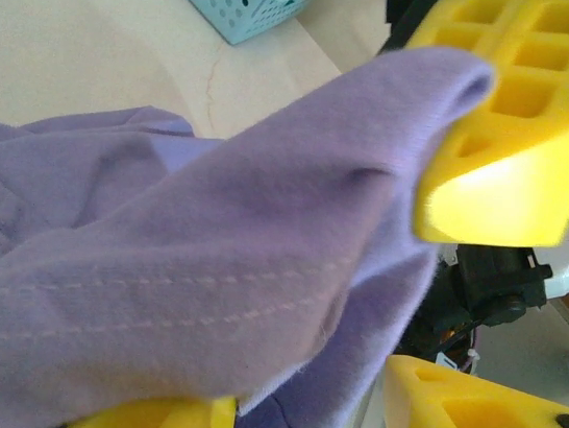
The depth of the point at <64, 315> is 6.2 cm.
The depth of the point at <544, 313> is 68.6 cm.
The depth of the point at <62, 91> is 32.9 cm.
